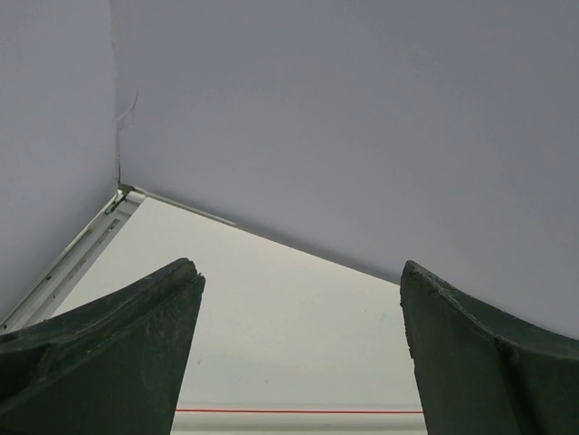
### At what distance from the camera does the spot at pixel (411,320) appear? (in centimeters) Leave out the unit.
12.7

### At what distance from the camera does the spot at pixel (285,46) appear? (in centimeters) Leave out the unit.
46.1

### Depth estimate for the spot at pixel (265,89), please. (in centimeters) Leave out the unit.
50.5

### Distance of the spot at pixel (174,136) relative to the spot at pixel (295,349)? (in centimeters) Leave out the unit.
35.4

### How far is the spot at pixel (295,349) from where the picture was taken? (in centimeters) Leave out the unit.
54.3

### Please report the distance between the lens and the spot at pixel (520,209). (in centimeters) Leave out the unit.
53.5

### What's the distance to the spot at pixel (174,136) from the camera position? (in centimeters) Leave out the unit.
59.1

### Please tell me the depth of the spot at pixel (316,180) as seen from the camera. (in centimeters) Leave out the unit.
58.5

